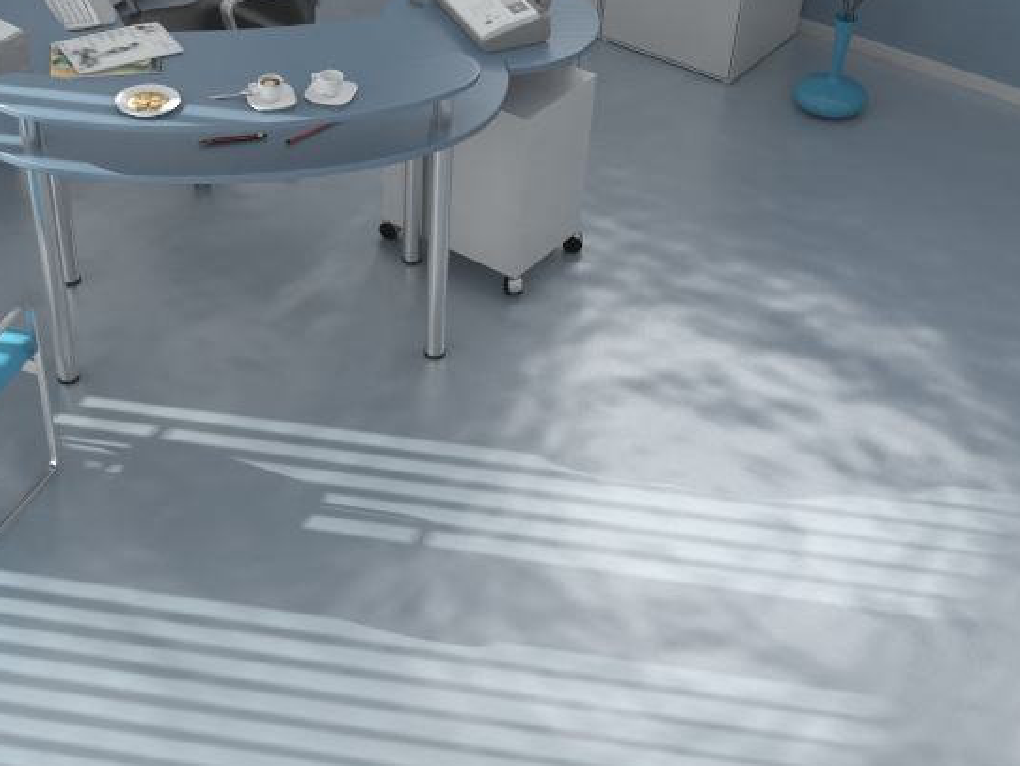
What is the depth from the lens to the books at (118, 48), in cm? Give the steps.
Edge pixels: (53, 43), (183, 49)
Actual size across the line of sight ≈ 35.9 cm
Apparent size = √((183 - 53)² + (49 - 43)²) = 130 px
Focal length ≈ 1670 px
Distance = focal length × actual size / apparent size = 1670 × 35.9 / 130 = 461.2 cm
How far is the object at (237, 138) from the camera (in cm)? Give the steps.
Edge pixels: (200, 142), (266, 135)
Actual size across the line of sight ≈ 16.9 cm
Apparent size = √((266 - 200)² + (142 - 135)²) = 66 px
Distance = focal length × actual size / apparent size = 1670 × 16.9 / 66 = 427.6 cm
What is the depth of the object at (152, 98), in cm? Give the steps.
Edge pixels: (114, 100), (181, 100)
Actual size across the line of sight ≈ 16.5 cm
Apparent size = 181 - 114 = 67 px
Distance = focal length × actual size / apparent size = 1670 × 16.5 / 67 = 411.3 cm
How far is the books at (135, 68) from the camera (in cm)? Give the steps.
Edge pixels: (49, 56), (160, 72)
Actual size across the line of sight ≈ 30.7 cm
Apparent size = √((160 - 49)² + (72 - 56)²) = 112 px
Distance = focal length × actual size / apparent size = 1670 × 30.7 / 112 = 457.8 cm
